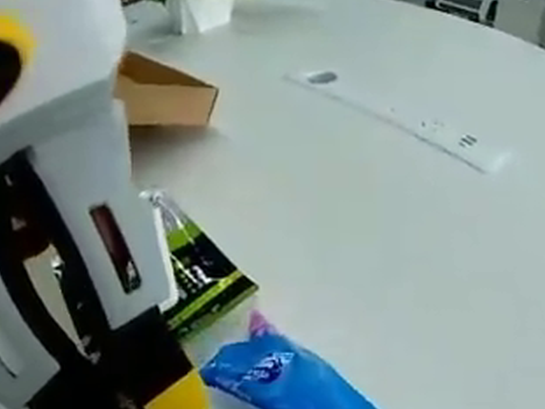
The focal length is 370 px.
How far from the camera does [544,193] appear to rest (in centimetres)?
26.7

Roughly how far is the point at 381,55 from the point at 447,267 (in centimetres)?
42.0

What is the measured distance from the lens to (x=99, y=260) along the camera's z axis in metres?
0.092

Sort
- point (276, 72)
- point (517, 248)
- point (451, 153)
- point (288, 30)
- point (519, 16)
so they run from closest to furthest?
point (517, 248), point (451, 153), point (276, 72), point (288, 30), point (519, 16)

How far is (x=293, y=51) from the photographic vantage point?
0.566 m

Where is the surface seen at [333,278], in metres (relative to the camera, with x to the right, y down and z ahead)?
(0.039, 0.046, 0.228)

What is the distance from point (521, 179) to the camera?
28.3 centimetres

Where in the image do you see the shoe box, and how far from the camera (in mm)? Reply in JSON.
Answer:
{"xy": [160, 90], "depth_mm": 314}

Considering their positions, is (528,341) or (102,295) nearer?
(102,295)

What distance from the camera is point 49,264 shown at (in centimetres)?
28.2

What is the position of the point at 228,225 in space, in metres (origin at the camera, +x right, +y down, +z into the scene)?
(-0.033, 0.015, 0.277)

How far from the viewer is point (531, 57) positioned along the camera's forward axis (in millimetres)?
573

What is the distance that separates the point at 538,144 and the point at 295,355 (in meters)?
0.359

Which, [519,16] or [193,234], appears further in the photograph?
[519,16]

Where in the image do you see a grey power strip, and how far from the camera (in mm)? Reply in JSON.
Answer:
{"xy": [400, 121], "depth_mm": 367}

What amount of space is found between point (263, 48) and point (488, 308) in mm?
548

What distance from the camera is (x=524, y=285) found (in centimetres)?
20.1

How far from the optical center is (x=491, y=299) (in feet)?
0.649

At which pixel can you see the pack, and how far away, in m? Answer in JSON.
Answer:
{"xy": [295, 387], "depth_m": 0.132}

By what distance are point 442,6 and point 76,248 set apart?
3.487m
